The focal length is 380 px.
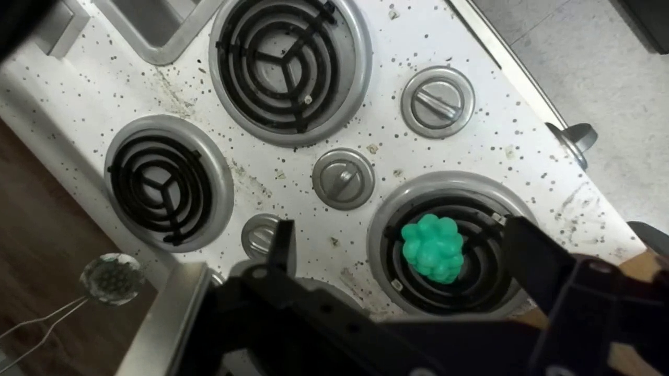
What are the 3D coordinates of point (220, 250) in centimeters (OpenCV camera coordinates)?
(-11.5, 6.2, 38.6)

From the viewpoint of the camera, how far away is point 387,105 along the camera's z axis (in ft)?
1.004

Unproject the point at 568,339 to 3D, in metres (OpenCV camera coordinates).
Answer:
(0.047, 0.030, 0.078)

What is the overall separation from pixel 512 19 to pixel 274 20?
64.0 centimetres

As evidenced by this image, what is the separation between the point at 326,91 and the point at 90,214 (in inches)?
11.47

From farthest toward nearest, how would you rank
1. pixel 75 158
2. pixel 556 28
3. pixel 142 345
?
pixel 556 28 → pixel 75 158 → pixel 142 345

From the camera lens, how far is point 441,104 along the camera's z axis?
0.917 feet

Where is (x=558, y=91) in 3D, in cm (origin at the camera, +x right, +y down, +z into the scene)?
(45.6, -19.9, 77.9)

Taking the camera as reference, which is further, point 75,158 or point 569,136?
point 75,158

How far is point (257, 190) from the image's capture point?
358mm

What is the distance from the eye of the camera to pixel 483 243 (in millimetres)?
299

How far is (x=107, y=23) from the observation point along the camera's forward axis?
34.9cm

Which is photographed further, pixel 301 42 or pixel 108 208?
pixel 108 208

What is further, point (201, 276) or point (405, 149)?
point (405, 149)

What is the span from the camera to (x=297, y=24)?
305 mm

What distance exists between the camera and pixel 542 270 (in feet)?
0.435

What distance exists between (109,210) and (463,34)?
37.6cm

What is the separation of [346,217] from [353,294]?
3.05 inches

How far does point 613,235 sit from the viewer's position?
28.7 centimetres

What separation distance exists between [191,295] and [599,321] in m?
0.098

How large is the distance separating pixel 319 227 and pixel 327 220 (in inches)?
0.42

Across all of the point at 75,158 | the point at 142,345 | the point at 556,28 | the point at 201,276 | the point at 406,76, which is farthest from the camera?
the point at 556,28

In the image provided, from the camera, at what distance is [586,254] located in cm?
29.5
